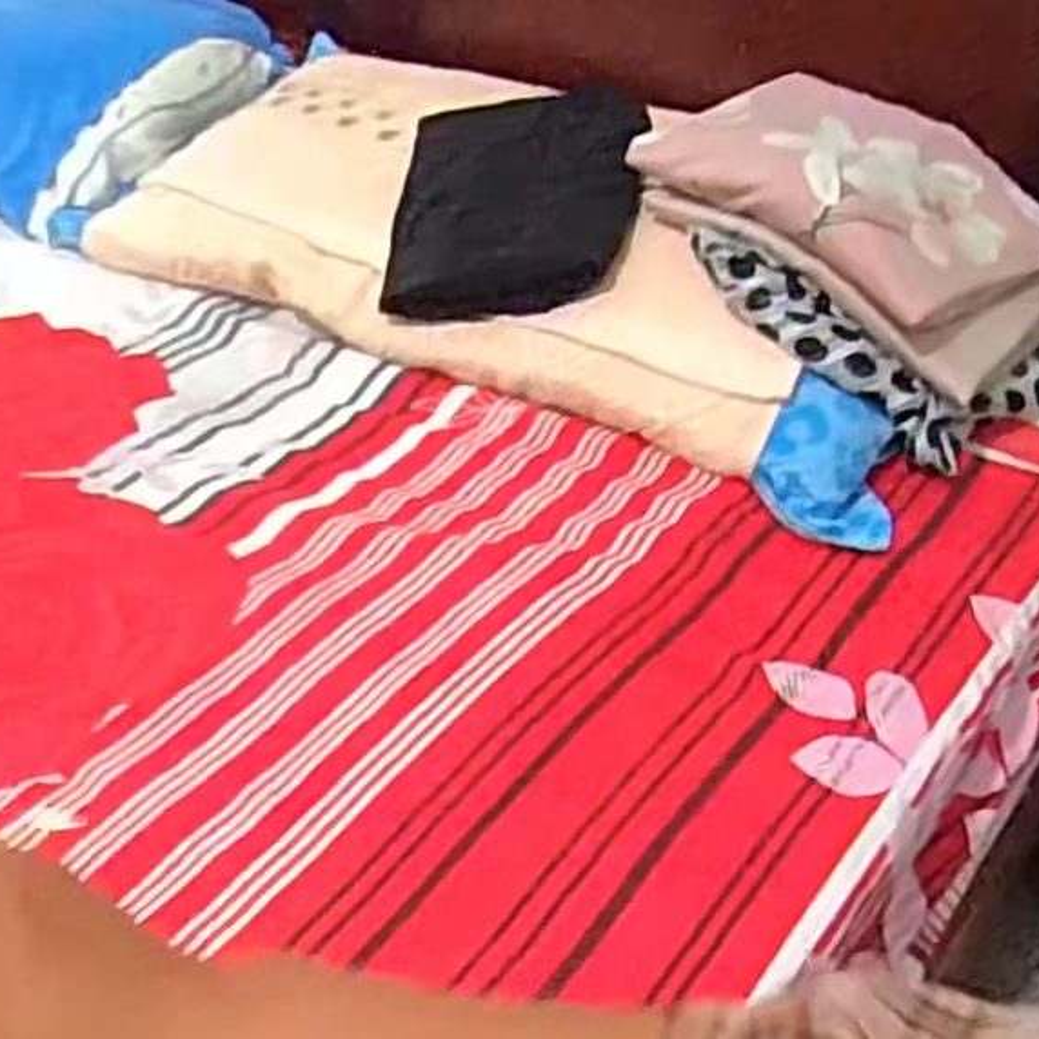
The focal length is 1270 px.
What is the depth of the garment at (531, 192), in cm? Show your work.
Endpoints: (396, 205), (640, 205)
Physical span ≈ 18.5 cm
Apparent span = 640 − 396 = 244 px
Distance from the camera = focal length × physical span ÷ apparent span = 1270 × 18.5 ÷ 244 = 96.3 cm
